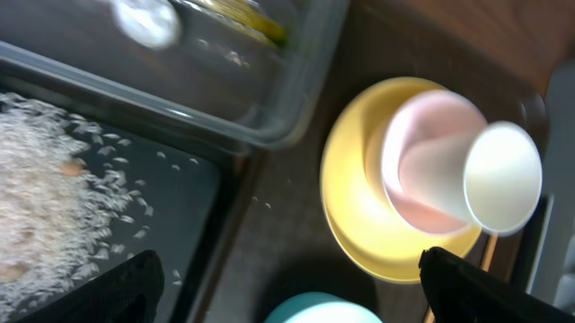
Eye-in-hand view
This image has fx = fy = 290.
To grasp the small white cup, the jaws have to slide right.
From the viewpoint of this photo, the small white cup is 8.4 inches away.
